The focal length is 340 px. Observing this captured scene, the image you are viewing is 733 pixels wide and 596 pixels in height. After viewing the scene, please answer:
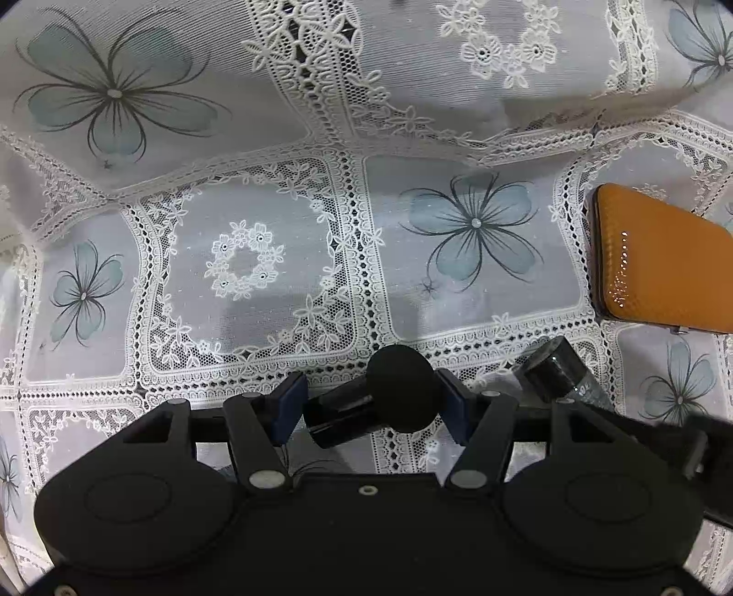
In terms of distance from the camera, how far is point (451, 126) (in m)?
0.107

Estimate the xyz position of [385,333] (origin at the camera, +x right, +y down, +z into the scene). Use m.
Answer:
(0.008, 0.016, 0.159)

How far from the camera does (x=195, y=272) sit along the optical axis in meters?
0.169

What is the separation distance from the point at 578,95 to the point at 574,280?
10.3 cm

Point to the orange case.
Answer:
[664,266]

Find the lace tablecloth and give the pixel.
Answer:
(257,257)

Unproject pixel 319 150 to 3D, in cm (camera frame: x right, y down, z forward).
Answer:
(-2.0, -6.1, 13.0)

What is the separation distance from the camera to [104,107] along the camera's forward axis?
7.4 cm

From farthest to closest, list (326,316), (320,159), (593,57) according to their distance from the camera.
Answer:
1. (326,316)
2. (320,159)
3. (593,57)

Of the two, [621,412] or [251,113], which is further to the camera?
[621,412]

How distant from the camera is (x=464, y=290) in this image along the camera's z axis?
164 millimetres

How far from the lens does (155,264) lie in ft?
0.562

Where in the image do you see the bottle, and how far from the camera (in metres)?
(559, 372), 0.131 metres

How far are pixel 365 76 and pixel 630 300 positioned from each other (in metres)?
0.170

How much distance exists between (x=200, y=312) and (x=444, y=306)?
0.123m

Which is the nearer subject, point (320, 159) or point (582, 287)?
point (320, 159)

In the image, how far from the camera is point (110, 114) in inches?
3.09

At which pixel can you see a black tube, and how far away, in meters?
(358,413), 0.124 meters

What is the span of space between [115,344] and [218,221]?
0.094 metres

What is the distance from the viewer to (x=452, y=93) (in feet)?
0.295

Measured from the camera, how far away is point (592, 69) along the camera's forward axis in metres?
0.082
